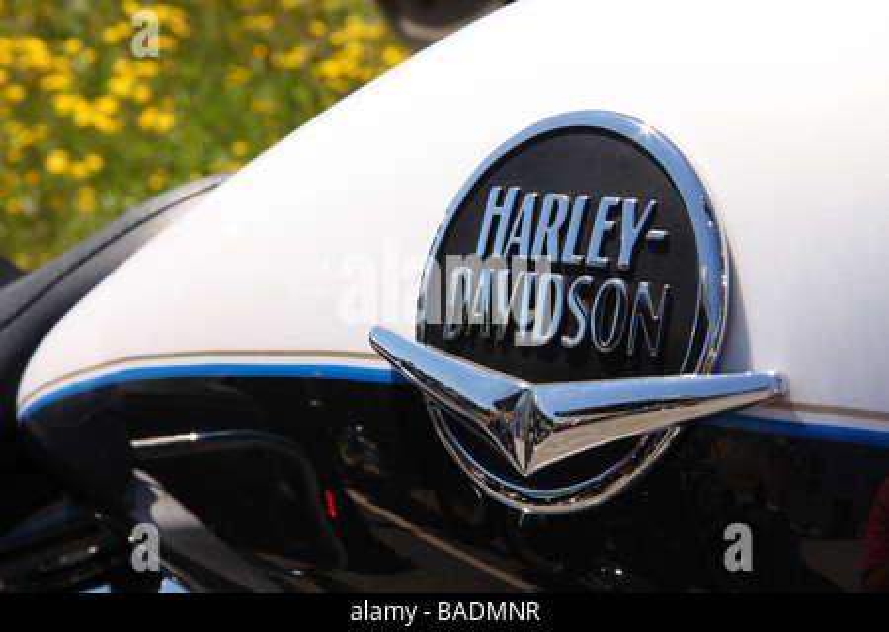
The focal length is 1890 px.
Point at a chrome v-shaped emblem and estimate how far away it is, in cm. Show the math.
Position in the image: (564, 405)
Opposite edges: (374, 346), (773, 397)
Span in pixels = √((773 - 374)² + (397 - 346)²) = 402 px
True span ≈ 10.7 cm
Depth = focal length × true span / span in pixels = 1890 × 10.7 / 402 = 50.3 cm
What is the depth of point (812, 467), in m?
0.470
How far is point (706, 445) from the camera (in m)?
0.485
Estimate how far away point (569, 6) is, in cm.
53.7
